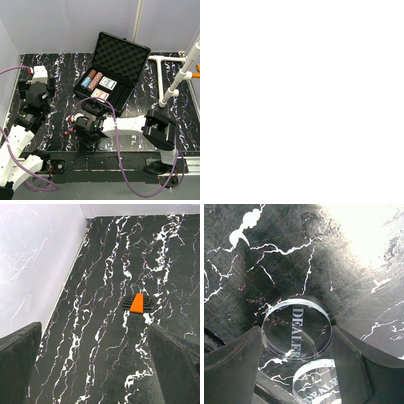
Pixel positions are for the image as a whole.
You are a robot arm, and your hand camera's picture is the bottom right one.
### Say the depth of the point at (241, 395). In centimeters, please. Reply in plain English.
The range from the camera to the point at (241, 395) is 8.7 centimeters.

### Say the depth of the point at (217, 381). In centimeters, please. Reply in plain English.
The range from the camera to the point at (217, 381) is 6.3 centimeters.

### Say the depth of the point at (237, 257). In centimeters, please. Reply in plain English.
The range from the camera to the point at (237, 257) is 12.5 centimeters.

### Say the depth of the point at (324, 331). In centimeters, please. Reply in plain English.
The range from the camera to the point at (324, 331) is 14.9 centimeters.

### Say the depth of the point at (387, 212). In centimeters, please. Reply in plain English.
The range from the camera to the point at (387, 212) is 11.6 centimeters.

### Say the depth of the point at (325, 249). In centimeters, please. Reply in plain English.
The range from the camera to the point at (325, 249) is 12.5 centimeters.

